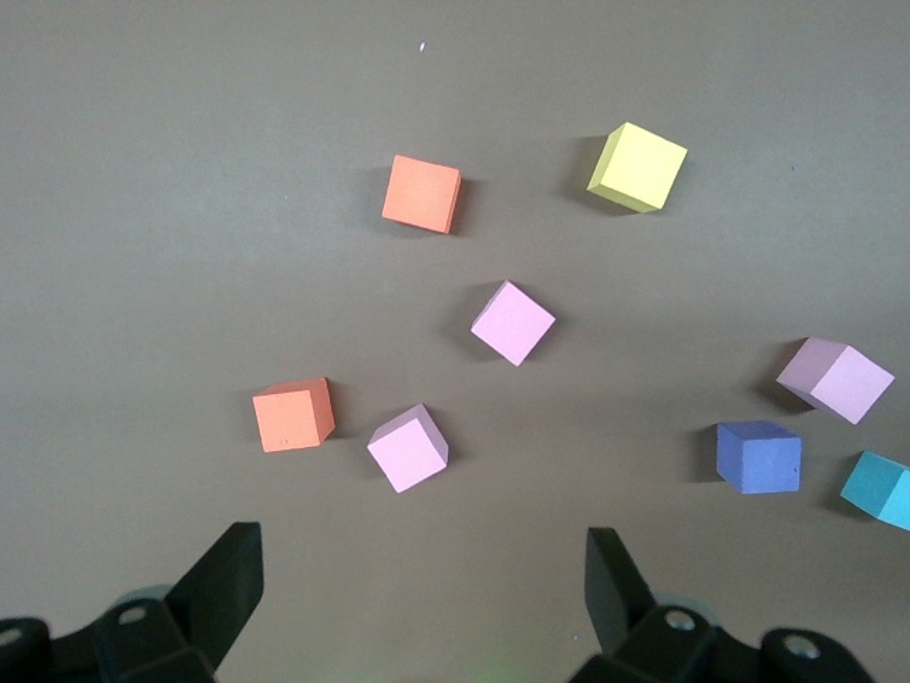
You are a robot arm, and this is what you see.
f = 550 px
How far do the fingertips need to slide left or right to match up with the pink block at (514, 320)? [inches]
Right: 2.5 in
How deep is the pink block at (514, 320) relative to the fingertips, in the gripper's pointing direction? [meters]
0.379 m
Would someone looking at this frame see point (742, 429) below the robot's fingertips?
No
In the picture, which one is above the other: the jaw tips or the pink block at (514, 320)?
The pink block at (514, 320)
